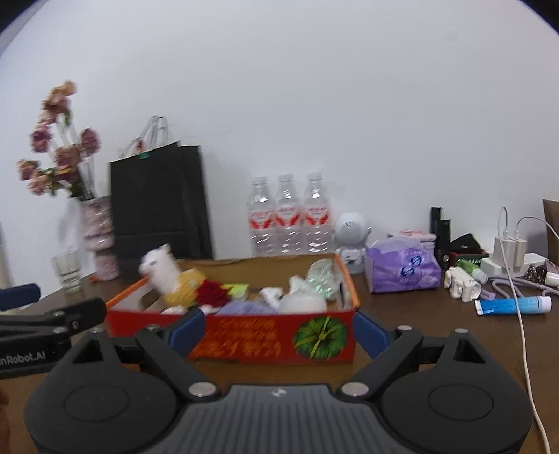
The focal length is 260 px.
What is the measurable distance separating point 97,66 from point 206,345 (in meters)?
0.984

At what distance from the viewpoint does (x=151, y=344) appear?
0.075 meters

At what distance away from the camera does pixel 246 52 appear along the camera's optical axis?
1.701 feet

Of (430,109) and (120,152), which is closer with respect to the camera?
(430,109)

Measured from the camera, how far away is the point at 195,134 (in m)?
0.593

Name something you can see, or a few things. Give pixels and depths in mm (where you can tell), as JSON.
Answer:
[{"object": "desk", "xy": [420, 313], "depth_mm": 347}, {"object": "crinkled clear wrapper", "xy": [323, 276]}, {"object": "purple tissue pack", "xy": [401, 271], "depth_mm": 413}, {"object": "red box", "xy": [244, 339], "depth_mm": 265}, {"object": "white cable", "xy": [520, 321]}]

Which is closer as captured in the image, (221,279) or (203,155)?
(221,279)

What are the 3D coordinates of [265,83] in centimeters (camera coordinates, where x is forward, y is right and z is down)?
(53.9, -3.6, -40.9)

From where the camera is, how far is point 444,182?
1.761ft

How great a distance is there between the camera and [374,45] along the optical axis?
0.469 metres

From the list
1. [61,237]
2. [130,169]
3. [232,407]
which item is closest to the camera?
[232,407]

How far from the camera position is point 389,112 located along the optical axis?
516 mm

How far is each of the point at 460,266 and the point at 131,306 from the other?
0.618m

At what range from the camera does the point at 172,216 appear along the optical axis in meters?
0.535

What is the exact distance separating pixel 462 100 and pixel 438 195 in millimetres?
285

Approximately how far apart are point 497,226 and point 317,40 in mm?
686

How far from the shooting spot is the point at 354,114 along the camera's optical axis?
53.1 centimetres

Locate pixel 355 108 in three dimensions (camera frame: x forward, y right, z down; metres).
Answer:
(0.527, 0.178, -0.337)
